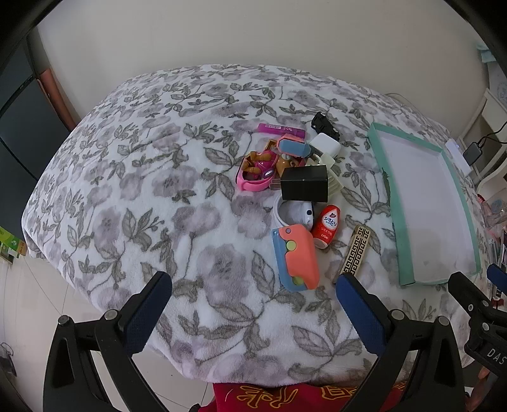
> Looking at this photo directly, which side of the picture is the gold patterned bar on, right or left?
A) left
B) right
B)
> If motion from the gold patterned bar's position to the pink toy at (257, 170)'s position continued one more equal step, would it end up to the right or left of the pink toy at (257, 170)?
A) right
B) left
B)
> Which way must the camera pan, left or right, for the empty teal-rimmed tray at (377, 149) to leave the frame without ever passing the middle?
A) left
B) right
A)
> A laser rangefinder at the camera fires one pulse that strikes both the black toy car and the black cube at (304, 184). Does the reflection off the black toy car come back earlier?
A) yes
B) no
B)
